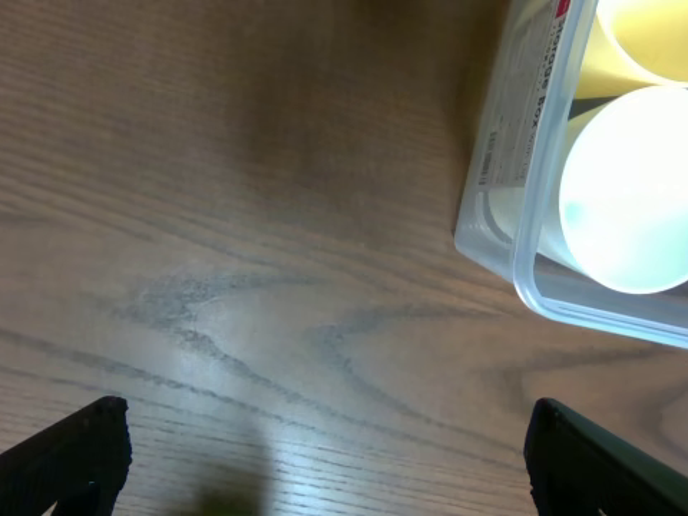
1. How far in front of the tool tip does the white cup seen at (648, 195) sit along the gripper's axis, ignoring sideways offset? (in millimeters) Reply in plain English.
107 mm along the approach axis.
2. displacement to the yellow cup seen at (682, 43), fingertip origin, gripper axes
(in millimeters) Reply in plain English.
Head 151 mm to the right, 70 mm up and 144 mm forward.
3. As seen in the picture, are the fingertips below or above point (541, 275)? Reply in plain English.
The fingertips appear below point (541, 275) in the picture.
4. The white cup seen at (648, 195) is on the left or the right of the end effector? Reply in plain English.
Right, I think.
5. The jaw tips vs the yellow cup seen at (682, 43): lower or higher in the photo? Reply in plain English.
In the photo, the jaw tips appear lower than the yellow cup seen at (682, 43).
